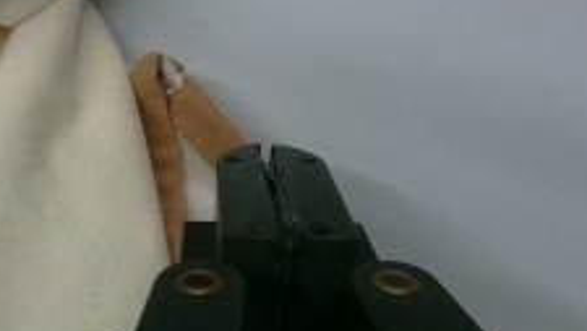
Please report the distance between the lens and the surface at column 442, row 194. In cm, please. Just the number.
Answer:
12.2
Let me check the distance from the surface at column 442, row 194 to the surface at column 178, row 233. In cm, please. Just the number.
Answer:
5.5
Tell me the distance between the camera and the surface at column 241, row 272. In cm, please. Just the number.
Answer:
7.8
